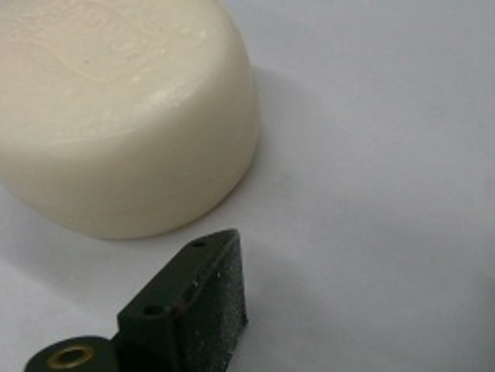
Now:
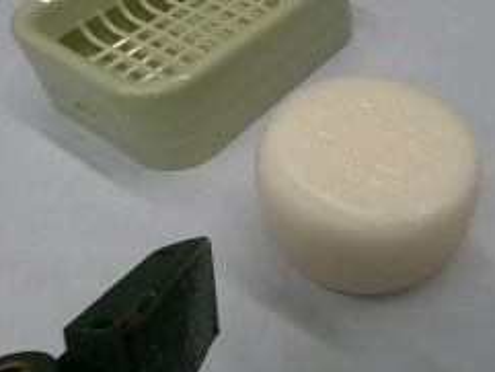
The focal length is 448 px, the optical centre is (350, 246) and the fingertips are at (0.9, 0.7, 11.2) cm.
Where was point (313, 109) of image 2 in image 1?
[15, 11]
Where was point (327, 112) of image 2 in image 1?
[36, 10]
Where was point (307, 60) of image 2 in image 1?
out of view
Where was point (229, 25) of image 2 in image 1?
out of view
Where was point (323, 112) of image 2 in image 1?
[30, 11]
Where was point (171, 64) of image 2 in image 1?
out of view
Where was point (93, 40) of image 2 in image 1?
out of view
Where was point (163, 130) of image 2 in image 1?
out of view
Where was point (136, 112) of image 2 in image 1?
out of view
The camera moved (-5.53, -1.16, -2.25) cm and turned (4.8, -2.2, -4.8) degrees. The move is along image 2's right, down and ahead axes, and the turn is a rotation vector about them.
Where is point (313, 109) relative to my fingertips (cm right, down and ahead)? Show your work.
Match in image 1: (15, 11)
Lens distortion: small
Corrected for the turn = (15, 11) rotated by (-4.8, 2.2, 4.8) degrees = (72, 38)
Parallax in x = 72 - 313 = -241 px
Pixels from centre = 72 - 350 = -278 px
Depth = (focal length * move right - pixels from centre * move ahead) / parallax = (448 * (-5.53) - (-278) * (-2.25)) / (-241) = (-2477.44 - 625.5) / (-241) = -3102.94 / (-241) = 12.9 cm
Right of the camera = (x - centre x) * depth / focal length = (313 - 350) * 12.9 / 448 = -1.1 cm
Down from the camera = (y - centre y) * depth / focal length = (109 - 246) * 12.9 / 448 = -3.9 cm
From the fingertips = (right, down, depth) - fingertips = (-1.1, -3.9, 12.9) - (0.9, 0.7, 11.2) = (-2.0, -4.6, 1.7) cm
Between the fingers? no
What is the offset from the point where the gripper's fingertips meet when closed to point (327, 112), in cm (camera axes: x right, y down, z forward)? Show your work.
Match in image 1: (36, 10)
Lens distortion: small
Corrected for the turn = (36, 10) rotated by (-4.8, 2.2, 4.8) degrees = (91, 38)
Parallax in x = 91 - 327 = -236 px
Pixels from centre = 91 - 350 = -259 px
Depth = (focal length * move right - pixels from centre * move ahead) / parallax = (448 * (-5.53) - (-259) * (-2.25)) / (-236) = (-2477.44 - 582.75) / (-236) = -3060.19 / (-236) = 13.0 cm
Right of the camera = (x - centre x) * depth / focal length = (327 - 350) * 13.0 / 448 = -0.7 cm
Down from the camera = (y - centre y) * depth / focal length = (112 - 246) * 13.0 / 448 = -3.9 cm
From the fingertips = (right, down, depth) - fingertips = (-0.7, -3.9, 13.0) - (0.9, 0.7, 11.2) = (-1.6, -4.6, 1.8) cm
Between the fingers? no
